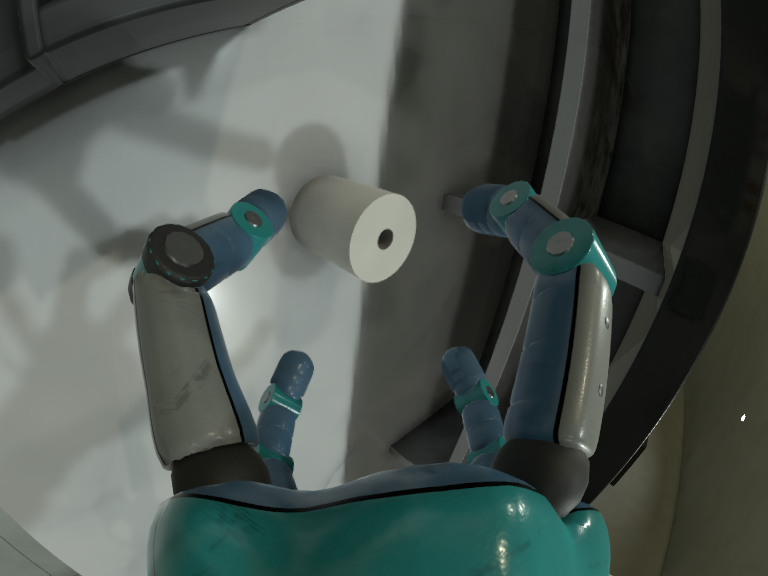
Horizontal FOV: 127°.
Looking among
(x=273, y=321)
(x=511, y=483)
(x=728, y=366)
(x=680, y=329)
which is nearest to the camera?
(x=511, y=483)

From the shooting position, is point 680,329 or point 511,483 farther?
point 680,329

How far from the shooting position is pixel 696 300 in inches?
5.62

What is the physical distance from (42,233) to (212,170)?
9.2 cm

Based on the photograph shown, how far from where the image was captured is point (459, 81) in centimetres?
25.6

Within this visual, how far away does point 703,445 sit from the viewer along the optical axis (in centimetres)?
276.6

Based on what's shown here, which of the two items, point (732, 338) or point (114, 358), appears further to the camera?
point (732, 338)

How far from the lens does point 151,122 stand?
4.76 inches

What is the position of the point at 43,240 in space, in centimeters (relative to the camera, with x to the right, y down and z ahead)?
(-15.2, -2.1, 10.1)

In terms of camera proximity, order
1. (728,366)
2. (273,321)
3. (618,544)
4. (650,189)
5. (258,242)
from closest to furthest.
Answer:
(258,242) → (273,321) → (650,189) → (618,544) → (728,366)

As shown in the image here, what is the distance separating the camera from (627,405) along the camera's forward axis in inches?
7.23

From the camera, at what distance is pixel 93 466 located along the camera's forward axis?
0.15 meters

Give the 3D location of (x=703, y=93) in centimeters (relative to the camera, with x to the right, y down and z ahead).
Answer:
(27.0, -16.5, 17.1)

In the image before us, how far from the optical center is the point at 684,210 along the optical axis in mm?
185

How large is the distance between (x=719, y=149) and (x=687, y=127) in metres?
0.27

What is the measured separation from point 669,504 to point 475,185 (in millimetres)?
4889

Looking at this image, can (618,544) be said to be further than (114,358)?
Yes

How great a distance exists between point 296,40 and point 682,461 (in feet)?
18.92

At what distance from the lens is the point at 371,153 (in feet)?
0.74

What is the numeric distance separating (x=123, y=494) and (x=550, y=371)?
28.3cm

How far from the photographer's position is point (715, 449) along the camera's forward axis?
7.854 feet

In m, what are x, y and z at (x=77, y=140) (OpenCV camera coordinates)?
(-0.131, -0.063, 0.098)

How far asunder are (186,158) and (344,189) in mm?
85
